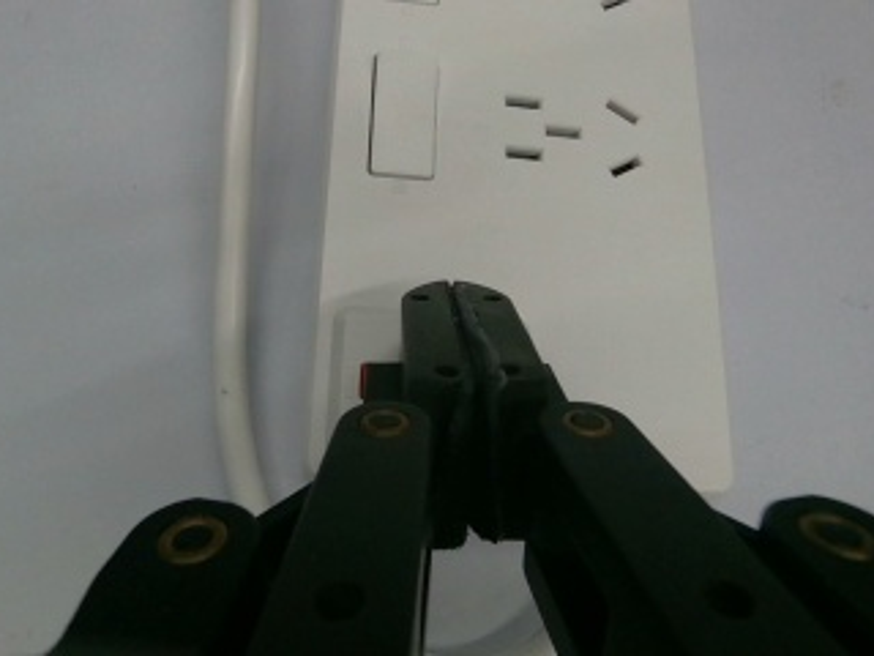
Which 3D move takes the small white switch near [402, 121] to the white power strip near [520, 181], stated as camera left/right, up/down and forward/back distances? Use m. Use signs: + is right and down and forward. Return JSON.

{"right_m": 0.025, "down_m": 0.013, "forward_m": 0.000}

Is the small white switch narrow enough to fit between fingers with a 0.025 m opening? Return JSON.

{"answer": true}

